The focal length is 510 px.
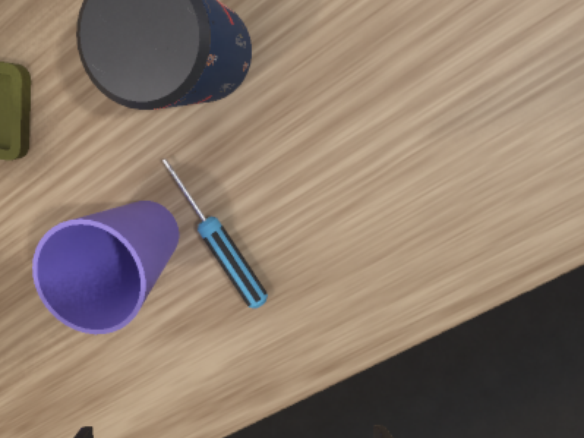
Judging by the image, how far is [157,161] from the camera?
364mm

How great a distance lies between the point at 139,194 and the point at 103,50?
0.522 ft

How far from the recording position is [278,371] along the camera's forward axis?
39.7 centimetres

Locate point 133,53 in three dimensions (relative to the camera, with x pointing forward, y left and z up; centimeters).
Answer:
(22.6, 7.3, 7.6)

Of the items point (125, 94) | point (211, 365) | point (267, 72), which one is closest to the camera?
point (125, 94)

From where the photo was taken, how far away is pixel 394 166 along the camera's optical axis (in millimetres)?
350

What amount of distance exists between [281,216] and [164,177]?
9.1cm

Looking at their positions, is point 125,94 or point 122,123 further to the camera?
point 122,123

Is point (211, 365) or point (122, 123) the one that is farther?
point (211, 365)

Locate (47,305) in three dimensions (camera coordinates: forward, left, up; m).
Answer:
(0.292, 0.147, -0.052)

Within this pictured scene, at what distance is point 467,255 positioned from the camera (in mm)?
361

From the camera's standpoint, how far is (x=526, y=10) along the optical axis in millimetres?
320

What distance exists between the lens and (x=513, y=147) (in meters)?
0.341

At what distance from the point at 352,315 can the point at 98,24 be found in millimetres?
260

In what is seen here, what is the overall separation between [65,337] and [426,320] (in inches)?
11.35

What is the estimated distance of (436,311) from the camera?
14.70 inches

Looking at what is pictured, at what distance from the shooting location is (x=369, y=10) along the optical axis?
1.072ft
